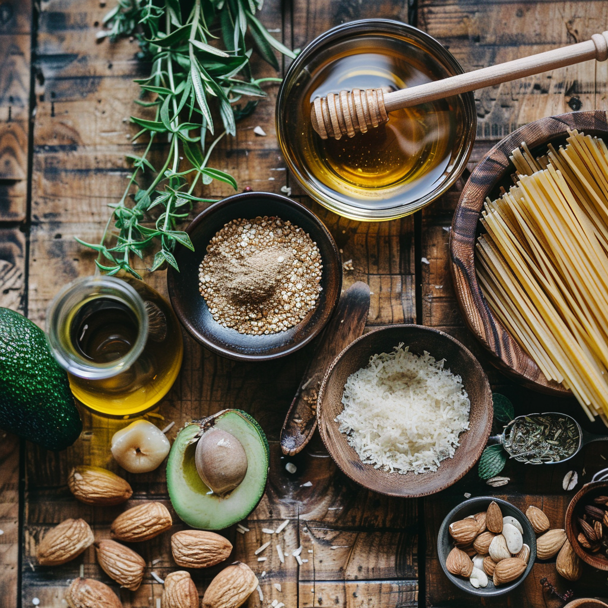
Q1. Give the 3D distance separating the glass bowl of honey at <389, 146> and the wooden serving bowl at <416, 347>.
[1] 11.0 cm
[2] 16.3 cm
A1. [2] 16.3 cm

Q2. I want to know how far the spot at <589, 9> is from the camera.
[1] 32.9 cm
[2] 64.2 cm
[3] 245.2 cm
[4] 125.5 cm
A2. [2] 64.2 cm

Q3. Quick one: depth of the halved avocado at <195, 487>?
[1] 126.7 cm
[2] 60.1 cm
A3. [2] 60.1 cm

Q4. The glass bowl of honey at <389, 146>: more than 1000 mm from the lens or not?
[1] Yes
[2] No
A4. [2] No

